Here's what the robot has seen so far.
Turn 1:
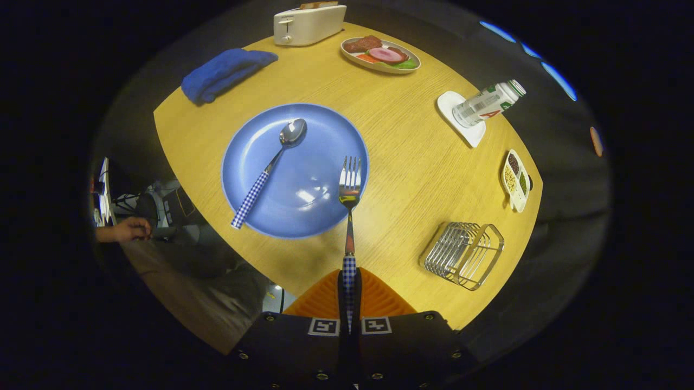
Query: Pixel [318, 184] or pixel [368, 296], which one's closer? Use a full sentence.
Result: Of pixel [368, 296] and pixel [318, 184], the shallower in depth is pixel [368, 296].
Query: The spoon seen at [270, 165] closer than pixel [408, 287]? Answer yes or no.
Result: yes
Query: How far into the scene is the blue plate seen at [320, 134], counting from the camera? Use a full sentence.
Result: The camera sees the blue plate seen at [320, 134] at a depth of 9.4 inches.
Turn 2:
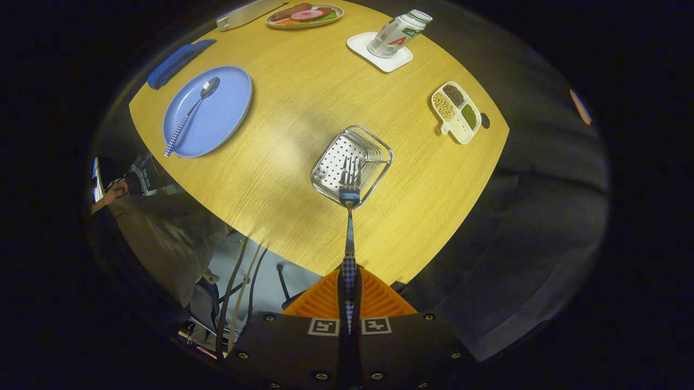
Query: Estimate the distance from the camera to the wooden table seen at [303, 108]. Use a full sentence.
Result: Along the camera's viewing axis, the wooden table seen at [303, 108] is 10.1 inches out.
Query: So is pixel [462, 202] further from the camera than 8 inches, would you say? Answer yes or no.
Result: yes
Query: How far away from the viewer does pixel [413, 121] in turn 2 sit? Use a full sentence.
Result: The camera is separated from pixel [413, 121] in turn 2 by 12.2 inches.
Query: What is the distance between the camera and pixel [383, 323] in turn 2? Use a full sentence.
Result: The distance between the lens and pixel [383, 323] in turn 2 is 2.4 inches.
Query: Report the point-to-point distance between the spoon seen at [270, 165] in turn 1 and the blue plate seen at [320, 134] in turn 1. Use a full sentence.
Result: Measured point to point, the spoon seen at [270, 165] in turn 1 and the blue plate seen at [320, 134] in turn 1 are 3.4 inches apart.
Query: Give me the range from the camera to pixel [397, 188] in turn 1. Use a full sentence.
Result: The estimated depth of pixel [397, 188] in turn 1 from the camera is 10.3 inches.
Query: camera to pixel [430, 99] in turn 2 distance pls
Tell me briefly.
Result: Pixel [430, 99] in turn 2 is at a depth of 12.0 inches.
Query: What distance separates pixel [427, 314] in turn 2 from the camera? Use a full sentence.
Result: The camera is separated from pixel [427, 314] in turn 2 by 2.5 inches.
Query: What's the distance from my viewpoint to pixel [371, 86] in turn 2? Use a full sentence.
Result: From the lens, pixel [371, 86] in turn 2 is about 10.6 inches away.
